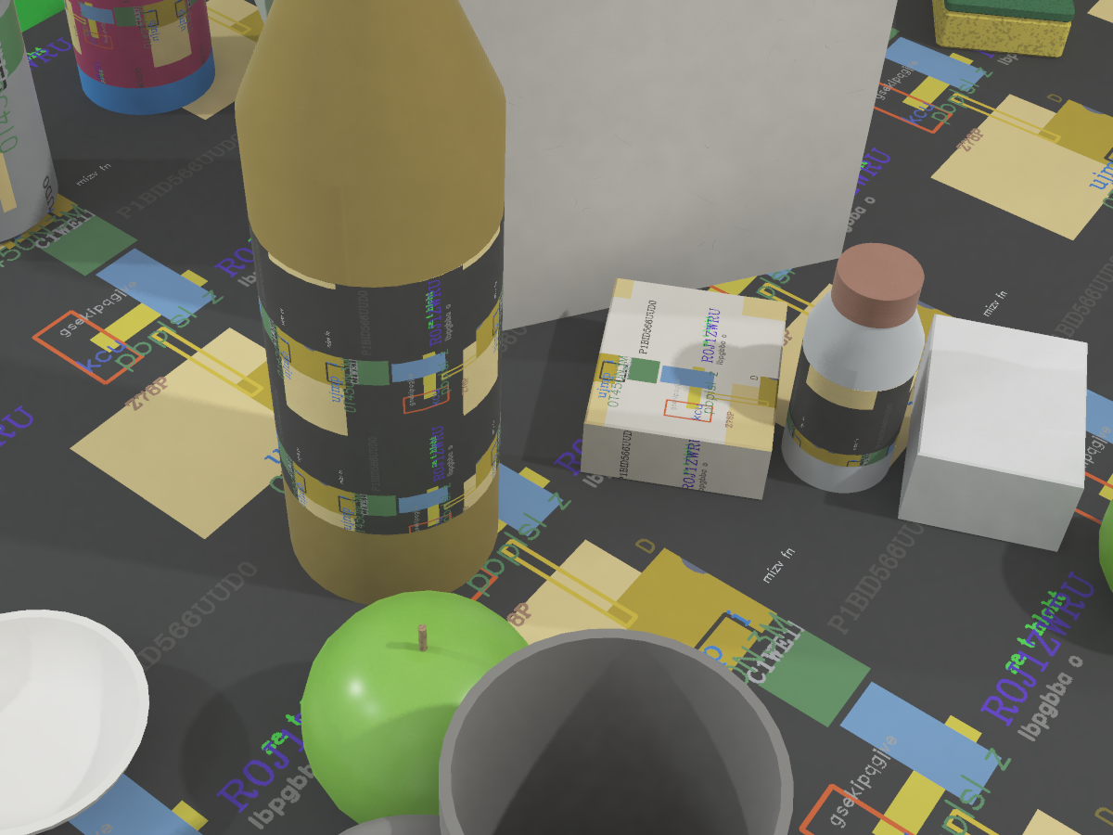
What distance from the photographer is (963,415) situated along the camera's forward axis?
0.580 meters

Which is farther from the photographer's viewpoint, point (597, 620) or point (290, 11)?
point (597, 620)

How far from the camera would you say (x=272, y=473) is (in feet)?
1.959

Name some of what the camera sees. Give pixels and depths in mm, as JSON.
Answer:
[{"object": "bottle", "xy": [856, 371], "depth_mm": 555}]

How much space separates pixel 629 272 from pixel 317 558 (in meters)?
0.189

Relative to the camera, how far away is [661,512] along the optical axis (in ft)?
1.940

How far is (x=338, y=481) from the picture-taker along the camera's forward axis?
512 millimetres

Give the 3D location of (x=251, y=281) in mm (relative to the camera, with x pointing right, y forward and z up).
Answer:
(-128, 670, 57)

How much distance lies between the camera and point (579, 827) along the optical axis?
48.8 cm

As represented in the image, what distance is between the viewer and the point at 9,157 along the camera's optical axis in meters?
0.651

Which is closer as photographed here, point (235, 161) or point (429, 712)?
point (429, 712)

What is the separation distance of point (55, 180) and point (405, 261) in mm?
310

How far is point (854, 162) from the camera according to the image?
0.656m

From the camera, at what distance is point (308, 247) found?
1.449 feet

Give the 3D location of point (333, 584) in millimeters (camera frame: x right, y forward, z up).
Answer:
(-78, 556, -59)

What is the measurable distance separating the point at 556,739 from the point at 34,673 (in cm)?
18.8

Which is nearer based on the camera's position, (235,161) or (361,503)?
(361,503)

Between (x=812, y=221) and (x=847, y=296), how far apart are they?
134 mm
